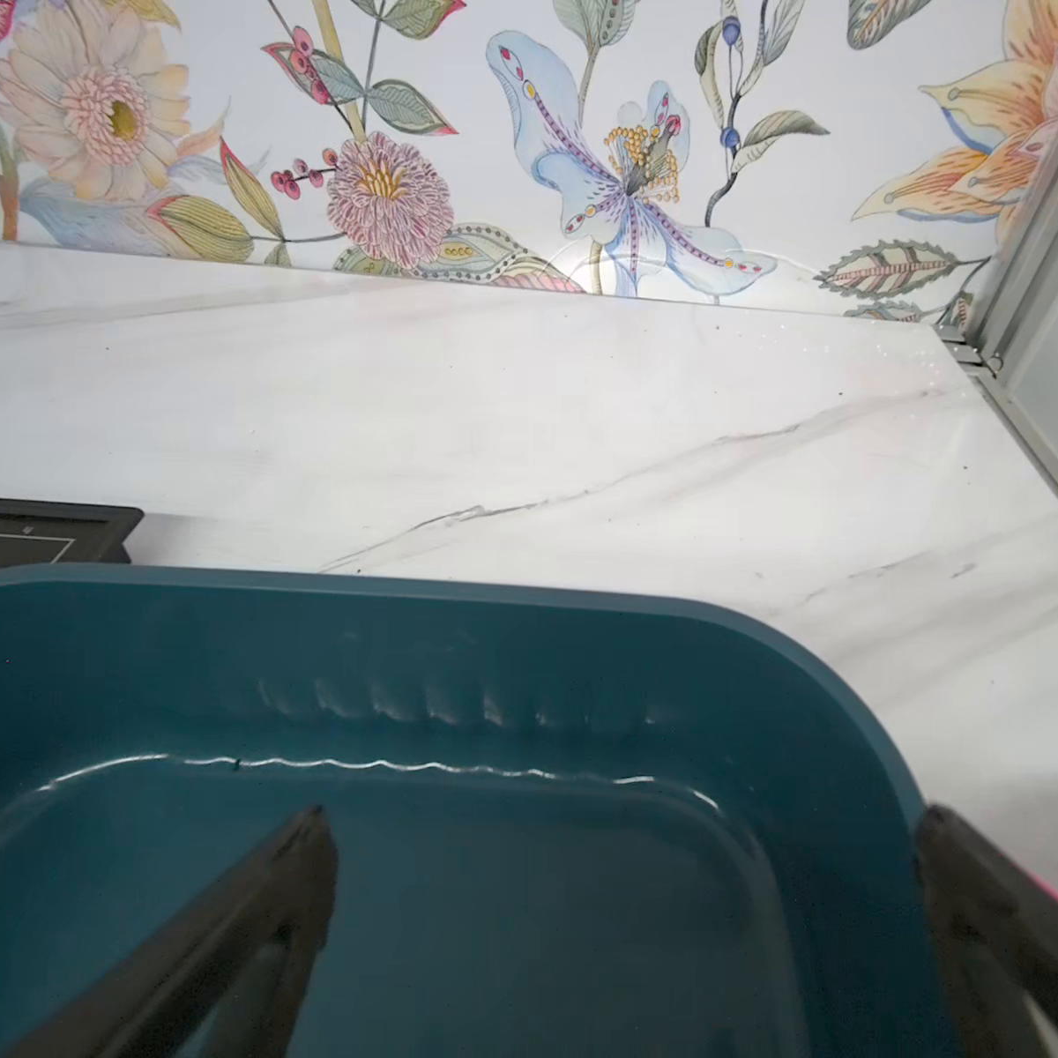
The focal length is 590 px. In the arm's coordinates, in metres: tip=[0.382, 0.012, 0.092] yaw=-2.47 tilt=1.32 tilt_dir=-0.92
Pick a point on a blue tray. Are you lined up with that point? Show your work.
Blue tray: pixel (620, 799)
Where the gripper would land, going straight down: (588, 978)
Offset right in the picture ≈ 0.009 m
Offset up in the picture ≈ 0.040 m
Picture right, in the arm's axes = (cos(yaw), sin(yaw)) = (cos(-2.47), sin(-2.47)) = (-0.783, -0.622)
Picture up, in the arm's axes = (-sin(yaw), cos(yaw)) = (0.622, -0.783)
Move = offset right × picture right + offset up × picture up = 0.009 × (-0.783, -0.622) + 0.040 × (0.622, -0.783) = (0.018, -0.037) m
New position = tip + move = (0.382, 0.012) + (0.018, -0.037) = (0.400, -0.025) m
Length of the move = √(0.018² + (-0.037)²) = 0.041 m
Lined up (within 0.02 m)? 0.041 ≥ 0.02, so no
